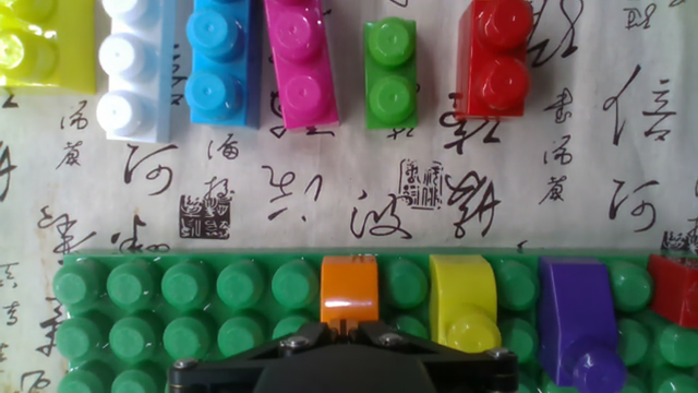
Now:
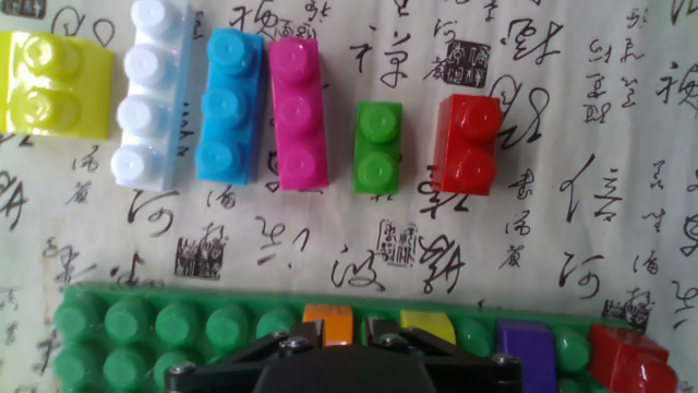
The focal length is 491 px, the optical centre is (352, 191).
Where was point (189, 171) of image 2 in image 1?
[185, 121]
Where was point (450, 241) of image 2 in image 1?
[482, 178]
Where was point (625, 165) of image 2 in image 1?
[677, 74]
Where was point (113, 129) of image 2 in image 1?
[101, 79]
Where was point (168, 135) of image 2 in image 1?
[158, 80]
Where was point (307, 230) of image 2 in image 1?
[319, 177]
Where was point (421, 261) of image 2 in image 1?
[450, 202]
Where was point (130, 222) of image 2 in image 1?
[127, 181]
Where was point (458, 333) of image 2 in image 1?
[497, 273]
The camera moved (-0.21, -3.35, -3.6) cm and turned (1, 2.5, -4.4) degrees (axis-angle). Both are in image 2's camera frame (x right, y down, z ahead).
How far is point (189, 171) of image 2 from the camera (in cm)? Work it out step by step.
Match in image 1: (185, 121)
Lens distortion: small
Corrected for the turn = (185, 121) rotated by (-1, -2.5, 4.4) degrees = (167, 115)
Disparity in y = 115 - 171 = -56 px
Pixels from centre = 115 - 191 = -76 px
Depth = (focal length * move down - pixels from centre * move ahead) / disparity = (491 * (-3.35) - (-76) * (-3.6)) / (-56) = (-1644.85 - 273.6) / (-56) = -1918.45 / (-56) = 34.3 cm
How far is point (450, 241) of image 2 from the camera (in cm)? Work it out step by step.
Match in image 1: (482, 178)
Lens distortion: small
Corrected for the turn = (482, 178) rotated by (-1, -2.5, 4.4) degrees = (460, 196)
Disparity in y = 196 - 241 = -45 px
Pixels from centre = 196 - 191 = 5 px
Depth = (focal length * move down - pixels from centre * move ahead) / disparity = (491 * (-3.35) - 5 * (-3.6)) / (-45) = (-1644.85 - (-18)) / (-45) = -1626.85 / (-45) = 36.2 cm
